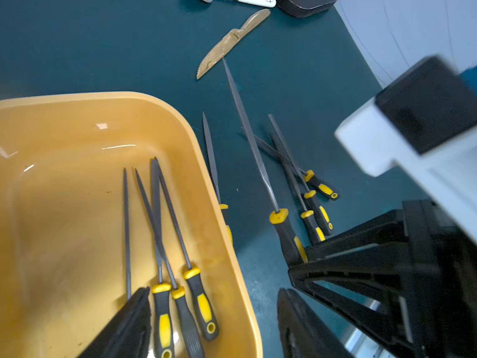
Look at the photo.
To center on the yellow box near [23, 226], the arm must translate left.
The fingertips would draw level with the yellow box near [23, 226] after a forward move of 7.5 cm.
